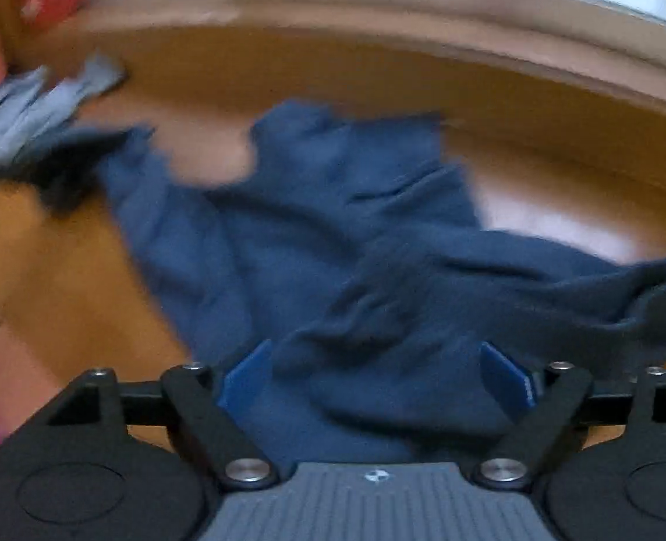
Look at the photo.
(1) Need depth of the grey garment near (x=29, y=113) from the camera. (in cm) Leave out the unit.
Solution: 55.1
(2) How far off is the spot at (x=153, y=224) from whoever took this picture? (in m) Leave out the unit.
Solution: 0.361
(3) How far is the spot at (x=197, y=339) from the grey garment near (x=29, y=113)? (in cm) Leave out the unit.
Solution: 56.6
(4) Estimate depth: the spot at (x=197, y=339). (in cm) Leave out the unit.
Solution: 30.1
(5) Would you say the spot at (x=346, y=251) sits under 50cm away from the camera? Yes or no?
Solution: Yes
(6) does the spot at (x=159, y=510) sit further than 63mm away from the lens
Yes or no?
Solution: No
